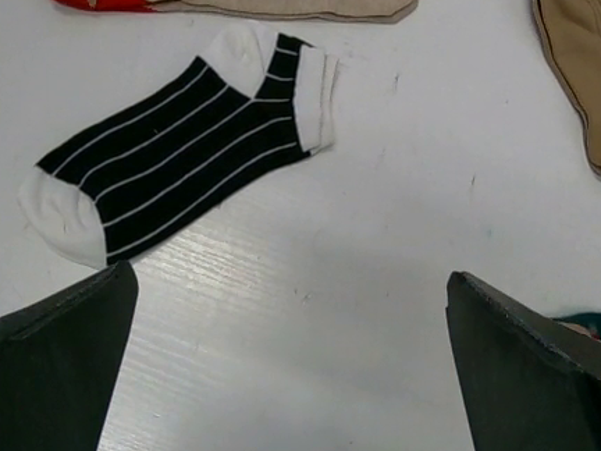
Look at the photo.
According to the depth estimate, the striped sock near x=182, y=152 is 13.0 inches from the camera.
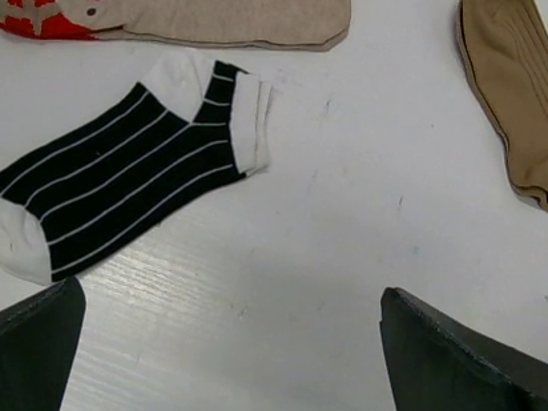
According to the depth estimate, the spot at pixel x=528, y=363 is 3.6 inches from the camera.
